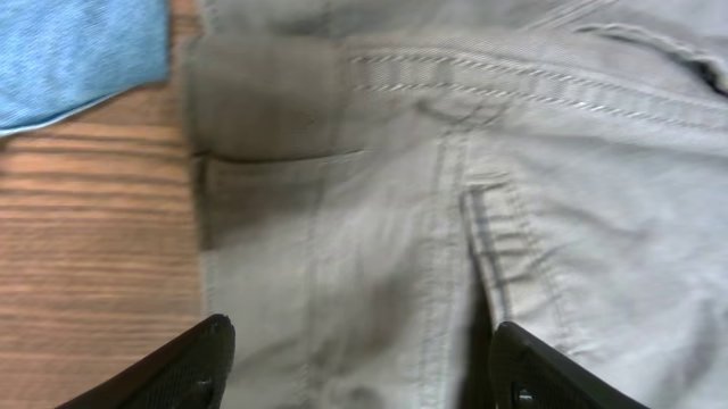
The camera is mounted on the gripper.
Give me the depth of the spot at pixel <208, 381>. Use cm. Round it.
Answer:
~8 cm
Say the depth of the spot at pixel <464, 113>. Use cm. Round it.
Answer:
~16 cm
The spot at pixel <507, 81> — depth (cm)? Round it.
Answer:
~16 cm
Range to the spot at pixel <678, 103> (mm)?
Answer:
~165 mm
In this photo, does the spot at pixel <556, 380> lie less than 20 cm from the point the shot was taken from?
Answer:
Yes
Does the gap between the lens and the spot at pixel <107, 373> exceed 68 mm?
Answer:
Yes
